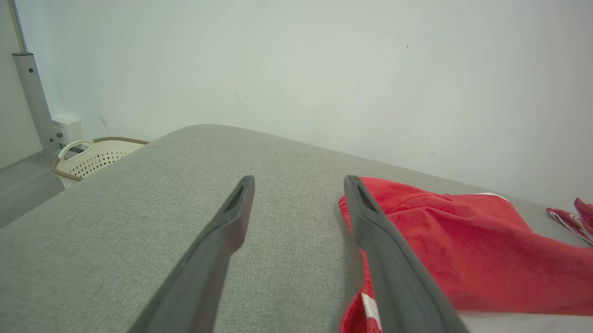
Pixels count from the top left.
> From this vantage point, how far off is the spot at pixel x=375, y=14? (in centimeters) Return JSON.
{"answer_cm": 49.8}
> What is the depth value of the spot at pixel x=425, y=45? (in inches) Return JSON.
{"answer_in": 20.1}
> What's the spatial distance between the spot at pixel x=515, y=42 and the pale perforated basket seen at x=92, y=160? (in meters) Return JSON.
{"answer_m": 1.172}
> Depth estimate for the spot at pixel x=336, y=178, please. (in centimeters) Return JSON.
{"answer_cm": 35.2}
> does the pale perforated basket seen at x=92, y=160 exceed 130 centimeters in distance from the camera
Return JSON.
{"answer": false}
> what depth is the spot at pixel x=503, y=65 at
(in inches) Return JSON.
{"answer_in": 19.9}
